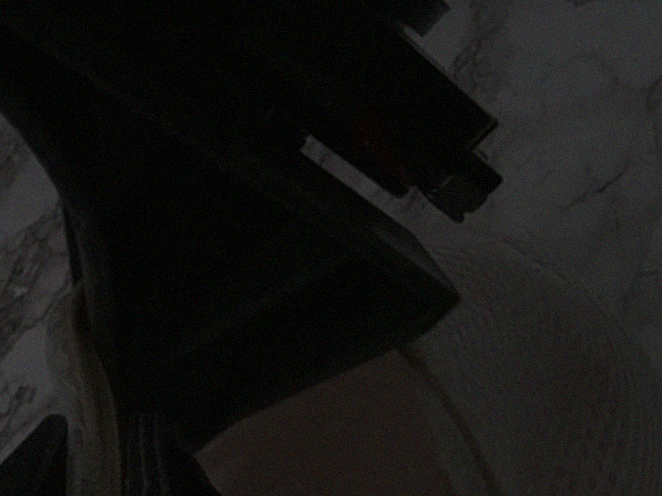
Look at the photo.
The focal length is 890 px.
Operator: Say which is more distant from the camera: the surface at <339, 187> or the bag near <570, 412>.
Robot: The bag near <570, 412>
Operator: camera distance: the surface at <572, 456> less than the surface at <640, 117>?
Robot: Yes
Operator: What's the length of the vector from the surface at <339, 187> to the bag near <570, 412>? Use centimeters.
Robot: 11.8 centimetres
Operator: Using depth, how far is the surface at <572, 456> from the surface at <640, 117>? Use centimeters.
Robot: 18.2 centimetres
